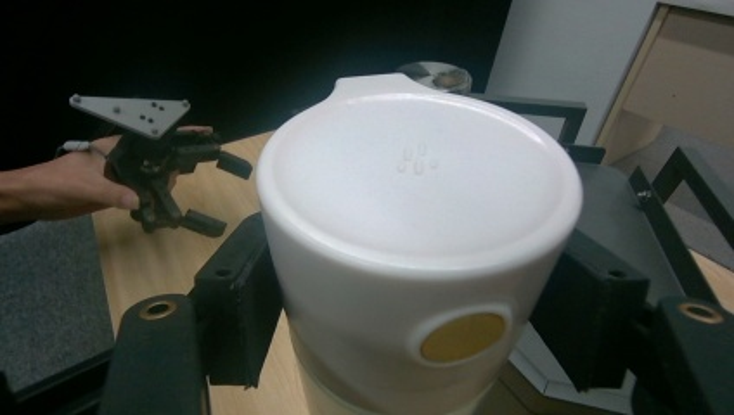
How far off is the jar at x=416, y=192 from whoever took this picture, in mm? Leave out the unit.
62
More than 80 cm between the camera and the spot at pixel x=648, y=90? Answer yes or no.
yes
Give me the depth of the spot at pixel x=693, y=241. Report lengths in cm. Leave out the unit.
134.4
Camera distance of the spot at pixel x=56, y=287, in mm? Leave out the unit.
1074
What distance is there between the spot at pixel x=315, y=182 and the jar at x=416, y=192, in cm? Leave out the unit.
1.7
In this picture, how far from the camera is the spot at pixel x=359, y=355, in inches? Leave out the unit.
2.6
